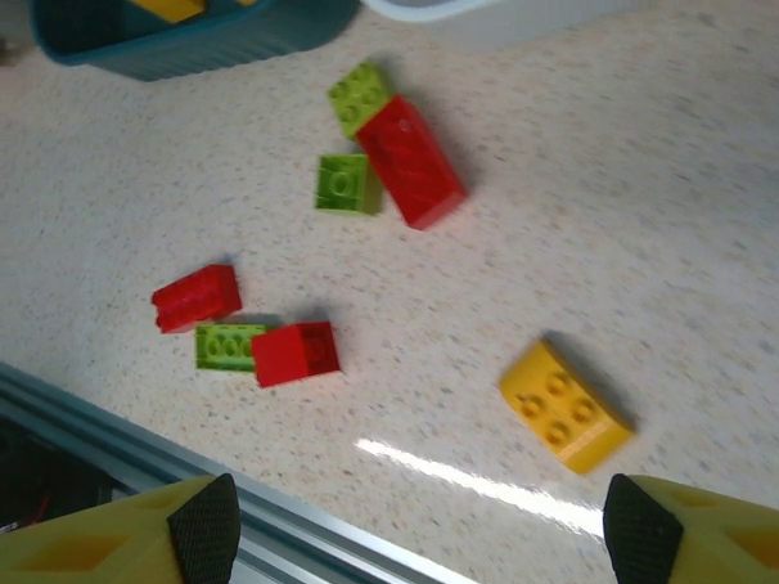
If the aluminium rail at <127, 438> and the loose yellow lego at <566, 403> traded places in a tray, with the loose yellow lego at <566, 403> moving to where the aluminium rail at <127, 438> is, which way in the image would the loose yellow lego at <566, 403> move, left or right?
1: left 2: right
1
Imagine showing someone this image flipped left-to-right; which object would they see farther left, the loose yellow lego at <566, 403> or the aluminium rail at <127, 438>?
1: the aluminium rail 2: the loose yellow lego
2
